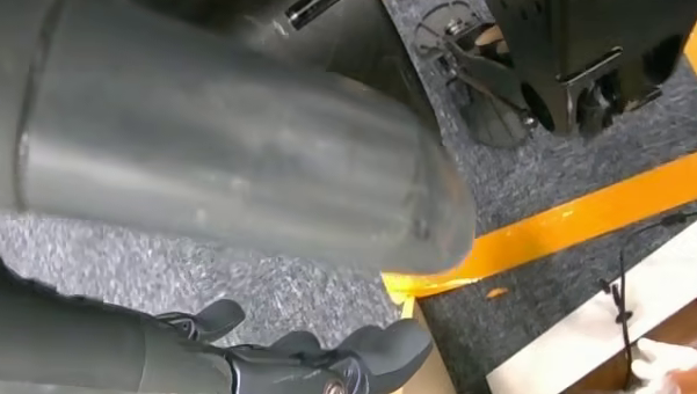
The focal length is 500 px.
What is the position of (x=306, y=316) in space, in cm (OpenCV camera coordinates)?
(-8.0, 22.9, 94.3)

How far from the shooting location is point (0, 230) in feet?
3.44

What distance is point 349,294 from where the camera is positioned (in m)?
0.94

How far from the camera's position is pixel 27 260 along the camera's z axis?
3.390 ft

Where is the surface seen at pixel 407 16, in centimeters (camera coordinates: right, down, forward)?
(10.4, -32.3, 91.7)

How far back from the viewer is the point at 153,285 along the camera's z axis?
991 millimetres

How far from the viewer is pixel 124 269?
3.287 ft

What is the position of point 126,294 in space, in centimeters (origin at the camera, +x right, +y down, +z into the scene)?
(-46.3, 20.5, 99.8)

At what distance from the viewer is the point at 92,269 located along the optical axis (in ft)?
3.32

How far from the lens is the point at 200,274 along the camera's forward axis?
3.209 ft

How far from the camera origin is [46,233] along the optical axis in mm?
1033

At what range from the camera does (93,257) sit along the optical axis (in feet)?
3.33
